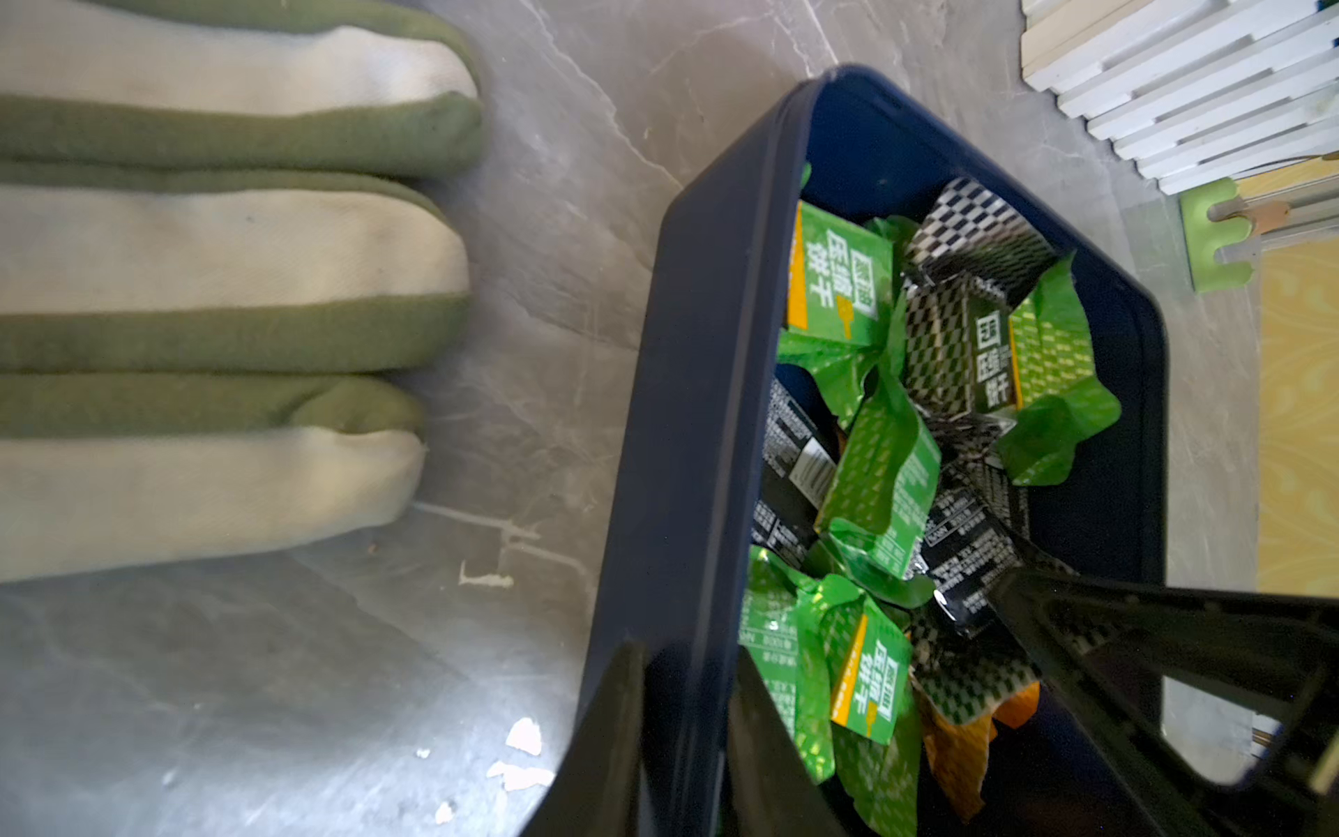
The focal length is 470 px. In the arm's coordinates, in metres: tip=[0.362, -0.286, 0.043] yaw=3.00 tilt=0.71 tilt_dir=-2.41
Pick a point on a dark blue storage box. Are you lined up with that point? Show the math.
Dark blue storage box: pixel (886, 155)
Going straight down, the gripper lands at: (618, 620)
Error right in the image ≈ 0.062 m
Error up in the image ≈ 0.114 m
Image right, in the arm's axes = (cos(yaw), sin(yaw)) = (cos(3.00), sin(3.00)) = (-0.990, 0.141)
Image up, in the arm's axes = (-sin(yaw), cos(yaw)) = (-0.141, -0.990)
Move = error right · image right + error up · image up = 0.062 · (-0.990, 0.141) + 0.114 · (-0.141, -0.990) = (-0.077, -0.104) m
New position = tip + move = (0.362, -0.286) + (-0.077, -0.104) = (0.285, -0.390) m
Length of the move = √((-0.077)² + (-0.104)²) = 0.129 m
Lined up (within 0.02 m)? 0.129 ≥ 0.02, so no
